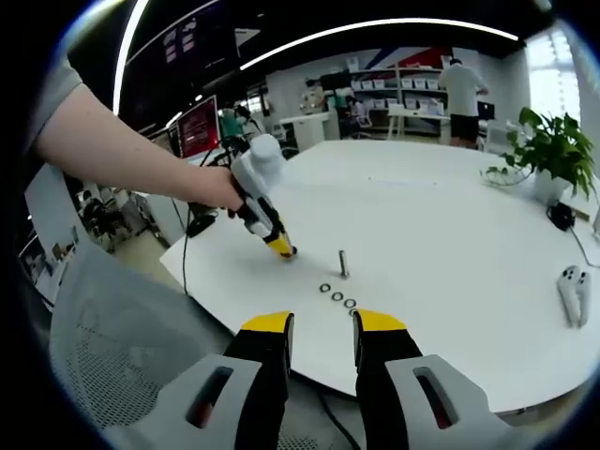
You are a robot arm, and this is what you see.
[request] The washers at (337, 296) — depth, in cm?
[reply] 30.7
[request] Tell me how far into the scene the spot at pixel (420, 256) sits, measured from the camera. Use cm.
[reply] 33.7
